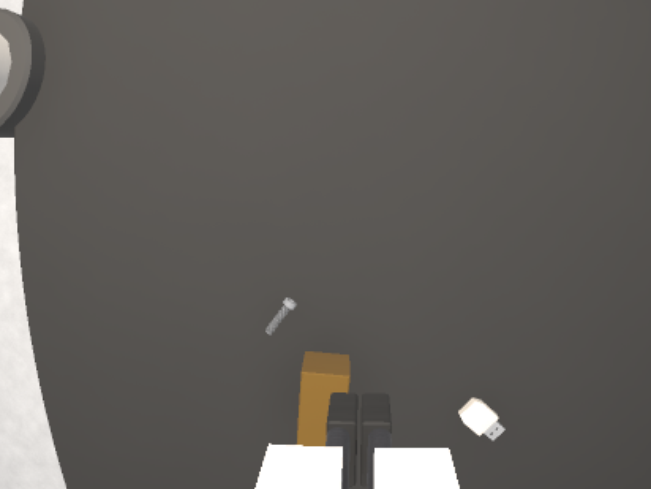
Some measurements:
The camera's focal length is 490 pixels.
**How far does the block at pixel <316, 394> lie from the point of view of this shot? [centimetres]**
Around 27cm.

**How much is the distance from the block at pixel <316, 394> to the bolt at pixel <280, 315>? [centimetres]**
Around 5cm.

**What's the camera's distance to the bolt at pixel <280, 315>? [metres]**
Around 0.30m.

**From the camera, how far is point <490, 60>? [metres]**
Around 0.27m.

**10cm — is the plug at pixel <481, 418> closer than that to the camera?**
No.

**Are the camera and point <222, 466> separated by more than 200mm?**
Yes.

